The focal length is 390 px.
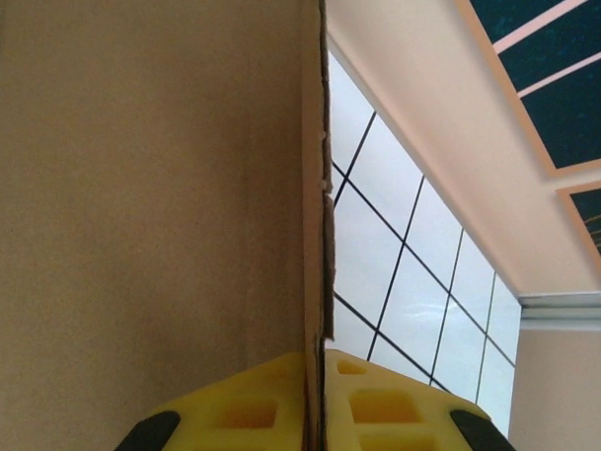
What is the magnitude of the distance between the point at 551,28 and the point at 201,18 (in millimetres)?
307

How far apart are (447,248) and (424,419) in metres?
0.429

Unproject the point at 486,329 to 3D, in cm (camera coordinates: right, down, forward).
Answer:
(23.8, 13.3, 49.4)

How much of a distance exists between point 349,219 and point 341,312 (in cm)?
8.3

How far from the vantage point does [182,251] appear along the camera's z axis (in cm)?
16.3

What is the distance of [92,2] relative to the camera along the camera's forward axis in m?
0.177

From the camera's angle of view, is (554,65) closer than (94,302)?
No

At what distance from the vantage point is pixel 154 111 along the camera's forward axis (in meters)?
0.169

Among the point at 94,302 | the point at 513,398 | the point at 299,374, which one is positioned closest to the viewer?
the point at 299,374

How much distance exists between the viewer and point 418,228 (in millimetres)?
425

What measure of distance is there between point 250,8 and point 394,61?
268 mm

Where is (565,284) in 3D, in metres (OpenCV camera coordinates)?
(0.396, 0.088, 0.571)

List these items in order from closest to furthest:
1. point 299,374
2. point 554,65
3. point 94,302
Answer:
point 299,374 → point 94,302 → point 554,65

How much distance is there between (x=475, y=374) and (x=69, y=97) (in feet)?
1.577

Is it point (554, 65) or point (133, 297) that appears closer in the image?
point (133, 297)

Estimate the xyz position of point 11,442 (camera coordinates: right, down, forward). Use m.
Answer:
(-0.102, 0.077, 0.138)

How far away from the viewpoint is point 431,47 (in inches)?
14.68

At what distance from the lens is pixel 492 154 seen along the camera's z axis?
44.2 cm

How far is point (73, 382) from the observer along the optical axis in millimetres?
146

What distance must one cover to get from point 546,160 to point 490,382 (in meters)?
0.275

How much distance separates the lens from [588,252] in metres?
0.506

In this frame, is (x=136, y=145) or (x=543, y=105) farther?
(x=543, y=105)

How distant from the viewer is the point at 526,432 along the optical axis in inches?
20.98
